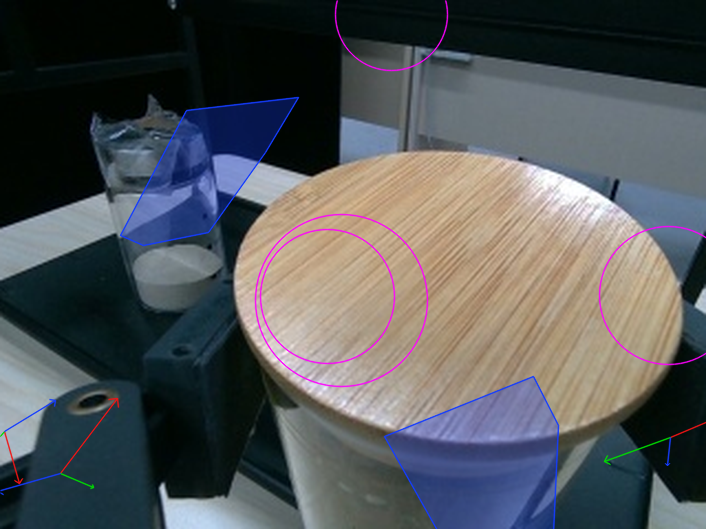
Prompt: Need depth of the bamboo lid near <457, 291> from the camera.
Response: 2.4 inches

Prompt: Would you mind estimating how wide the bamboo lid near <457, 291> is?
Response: 2.1 inches

